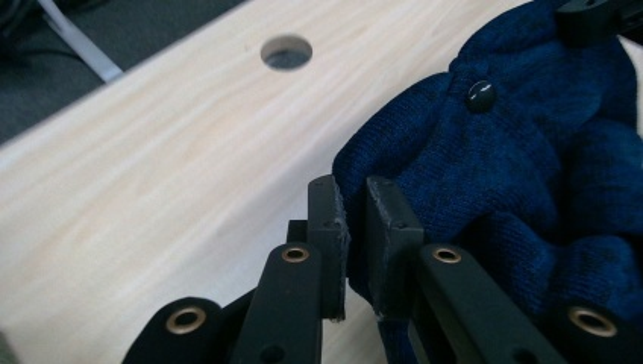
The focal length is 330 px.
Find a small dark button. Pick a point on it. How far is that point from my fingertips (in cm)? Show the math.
Where the fingertips would meet: at (349, 204), depth ≈ 11.4 cm
Small dark button: at (481, 95), depth ≈ 10.5 cm
Ahead = object depth − fingertip depth = 10.5 − 11.4 = -0.9 cm
Right of the fingertips ≈ 4.2 cm
Down from the fingertips ≈ -3.6 cm
Distance = √(ahead² + right² + down²) = √((-0.9)² + 4.2² + (-3.6)²) = 5.6 cm
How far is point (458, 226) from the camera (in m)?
0.10
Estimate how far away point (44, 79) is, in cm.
126.1
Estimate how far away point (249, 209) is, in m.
0.24
